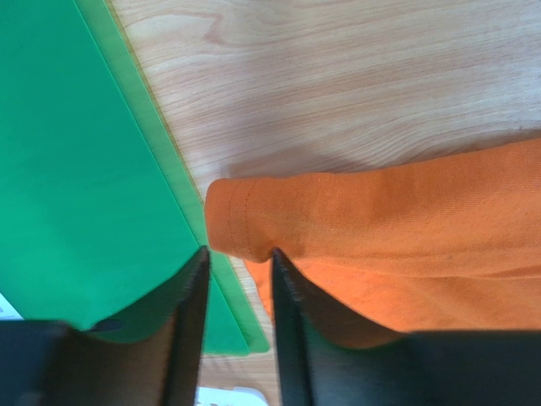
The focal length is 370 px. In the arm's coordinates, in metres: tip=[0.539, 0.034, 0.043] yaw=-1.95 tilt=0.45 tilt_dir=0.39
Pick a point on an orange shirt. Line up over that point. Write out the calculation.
Orange shirt: at (384, 220)
Going straight down, the gripper lands at: (241, 251)
Offset right in the image ≈ 0.052 m
Offset up in the image ≈ 0.022 m
Image right, in the arm's axes = (cos(yaw), sin(yaw)) = (cos(-1.95), sin(-1.95)) = (-0.370, -0.929)
Image up, in the arm's axes = (-sin(yaw), cos(yaw)) = (0.929, -0.370)
Move = offset right × image right + offset up × image up = 0.052 × (-0.370, -0.929) + 0.022 × (0.929, -0.370) = (0.001, -0.056) m
New position = tip + move = (0.539, 0.034) + (0.001, -0.056) = (0.540, -0.022) m
Distance to move = √(0.001² + (-0.056)²) = 0.056 m
Lined up before moving (within 0.02 m)? 0.056 ≥ 0.02, so no
